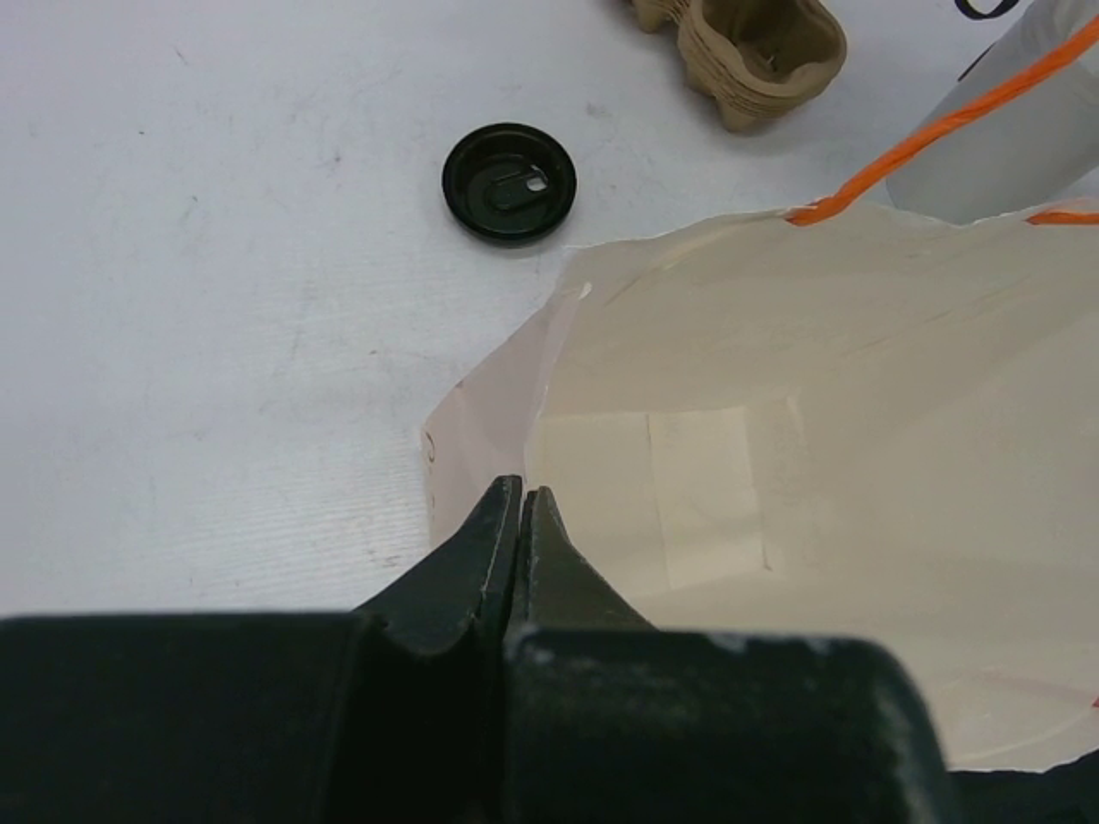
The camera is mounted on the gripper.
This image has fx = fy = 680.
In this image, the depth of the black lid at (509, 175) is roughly 47.2 cm.
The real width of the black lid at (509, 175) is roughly 8.9 cm.
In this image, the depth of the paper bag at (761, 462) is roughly 39.6 cm.
